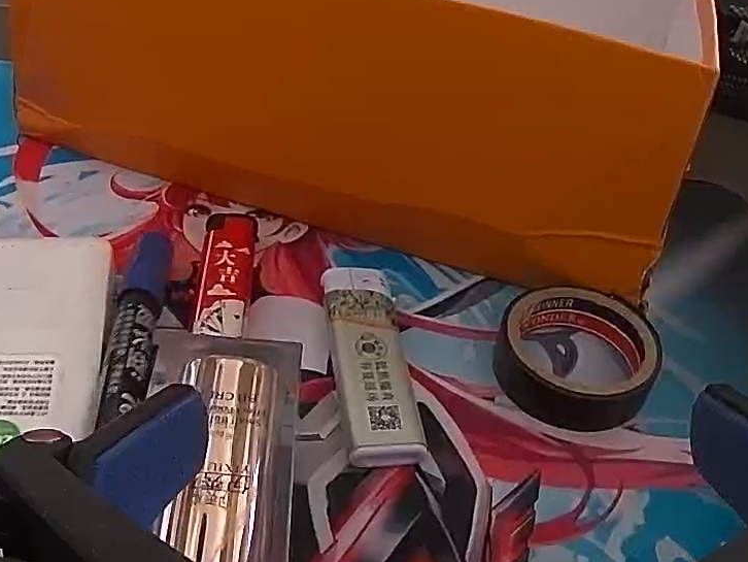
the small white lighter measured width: 0.9 inches
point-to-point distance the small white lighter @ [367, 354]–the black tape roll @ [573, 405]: 2.7 inches
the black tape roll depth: 9.2 inches
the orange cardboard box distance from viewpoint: 9.9 inches
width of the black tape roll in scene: 2.1 inches
